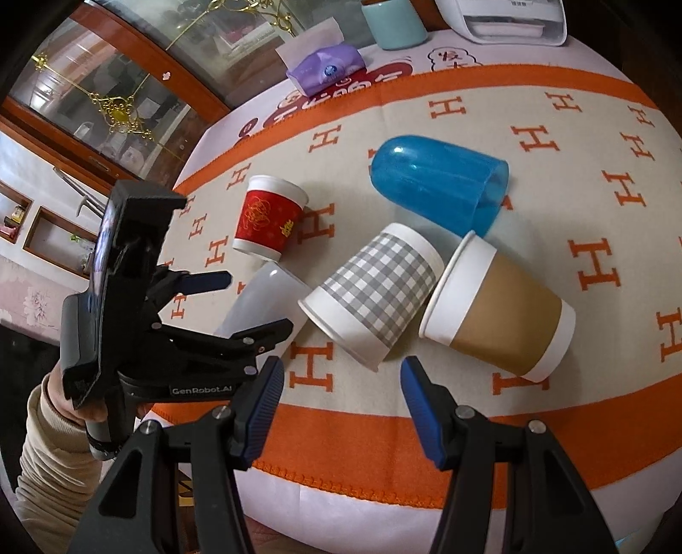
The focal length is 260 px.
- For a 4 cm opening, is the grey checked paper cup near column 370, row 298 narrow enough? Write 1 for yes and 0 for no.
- 0
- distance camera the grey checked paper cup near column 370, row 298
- That's 14.9 cm.
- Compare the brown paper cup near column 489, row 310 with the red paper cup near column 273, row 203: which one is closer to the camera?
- That's the brown paper cup.
